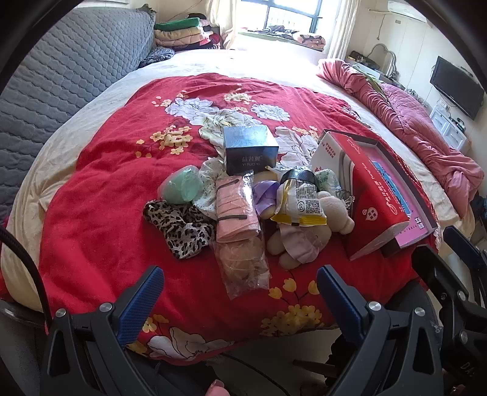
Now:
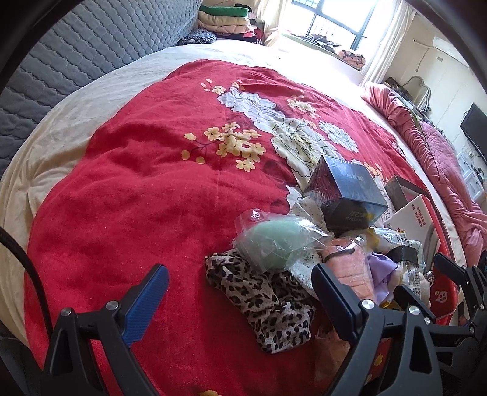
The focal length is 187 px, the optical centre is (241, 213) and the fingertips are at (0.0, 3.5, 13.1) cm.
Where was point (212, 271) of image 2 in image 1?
[144, 210]
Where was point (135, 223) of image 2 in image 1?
[106, 195]
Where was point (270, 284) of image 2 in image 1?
[181, 213]
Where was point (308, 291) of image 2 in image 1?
[203, 212]
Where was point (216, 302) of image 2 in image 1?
[150, 231]
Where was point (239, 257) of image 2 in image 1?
[161, 200]
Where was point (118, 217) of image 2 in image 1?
[97, 194]
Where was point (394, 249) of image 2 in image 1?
[285, 174]
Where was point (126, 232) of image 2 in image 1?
[101, 201]
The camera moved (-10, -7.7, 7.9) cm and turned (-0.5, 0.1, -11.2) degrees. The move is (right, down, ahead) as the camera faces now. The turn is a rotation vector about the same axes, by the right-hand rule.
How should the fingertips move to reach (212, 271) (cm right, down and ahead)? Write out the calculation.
In image 1: (144, 210)
Lens distortion: too large to triangulate
Depth ~ 14.0 cm
Right of the camera ~ -2.3 cm
Down from the camera ~ 4.6 cm
From the fingertips = (right, down, depth) - fingertips = (-2.3, 4.6, 14.0) - (0.0, 3.5, 13.1) = (-2.3, 1.1, 0.9) cm
Would closing now pinch that exact spot? maybe
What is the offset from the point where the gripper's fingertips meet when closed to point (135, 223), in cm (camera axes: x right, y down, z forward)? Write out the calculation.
In image 1: (106, 195)
Lens distortion: too large to triangulate
Depth ~ 14.8 cm
Right of the camera ~ -9.5 cm
Down from the camera ~ 0.9 cm
From the fingertips = (right, down, depth) - fingertips = (-9.5, 0.9, 14.8) - (0.0, 3.5, 13.1) = (-9.5, -2.6, 1.7) cm
Would closing now pinch that exact spot? no
